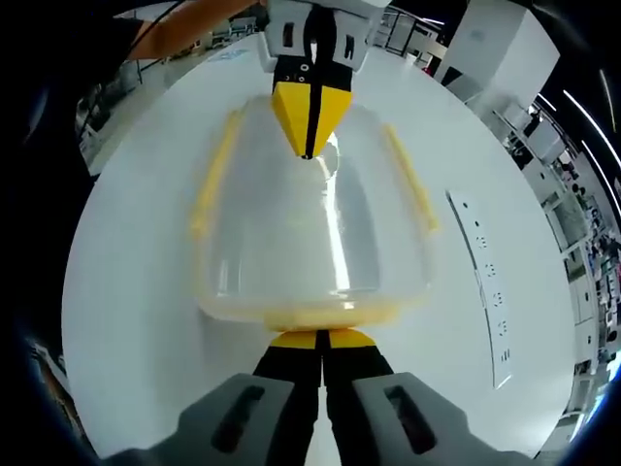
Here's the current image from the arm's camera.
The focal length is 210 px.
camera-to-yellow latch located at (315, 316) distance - 0.084 m
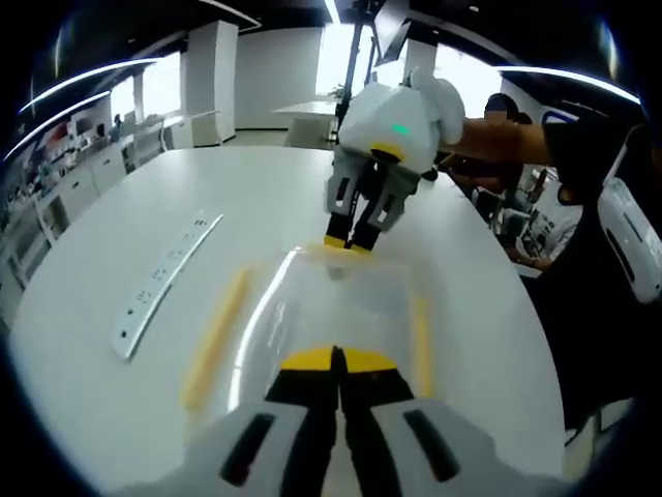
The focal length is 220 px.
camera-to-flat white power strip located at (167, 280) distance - 0.231 m
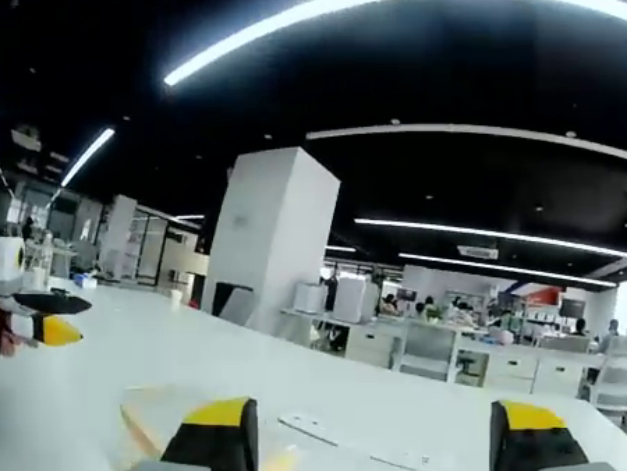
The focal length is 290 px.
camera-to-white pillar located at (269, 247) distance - 3.181 m
